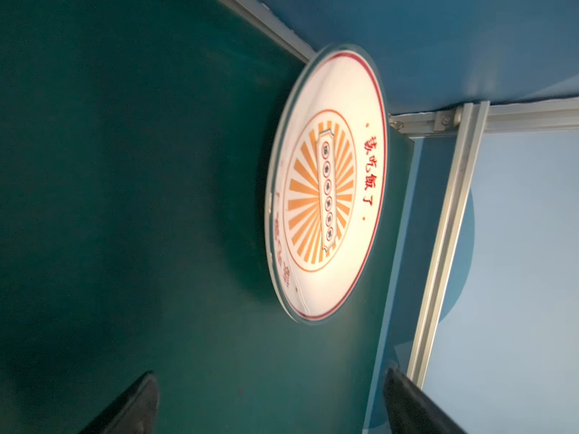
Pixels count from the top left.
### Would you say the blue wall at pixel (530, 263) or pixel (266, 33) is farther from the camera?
the blue wall at pixel (530, 263)

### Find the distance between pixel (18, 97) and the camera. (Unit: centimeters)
6.9 cm

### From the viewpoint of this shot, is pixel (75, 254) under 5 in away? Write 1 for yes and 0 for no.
1

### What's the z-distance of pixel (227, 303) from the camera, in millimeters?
145 mm

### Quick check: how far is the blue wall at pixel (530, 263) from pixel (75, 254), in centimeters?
53.7 cm

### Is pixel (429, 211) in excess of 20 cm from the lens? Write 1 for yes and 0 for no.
1

